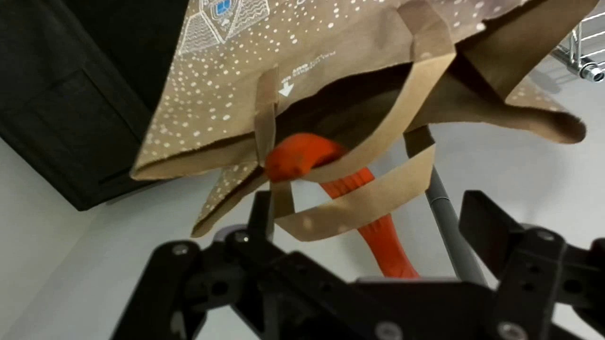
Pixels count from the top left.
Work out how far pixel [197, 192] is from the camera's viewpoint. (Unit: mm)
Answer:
approx. 1202 millimeters
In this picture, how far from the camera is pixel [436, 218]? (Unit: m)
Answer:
approx. 0.47 meters
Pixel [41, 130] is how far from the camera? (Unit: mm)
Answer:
approx. 1068 millimeters
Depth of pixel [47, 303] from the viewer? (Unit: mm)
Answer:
approx. 1087 millimeters
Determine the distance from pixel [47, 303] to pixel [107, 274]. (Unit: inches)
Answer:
approx. 9 inches
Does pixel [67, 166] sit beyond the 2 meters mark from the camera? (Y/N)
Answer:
N
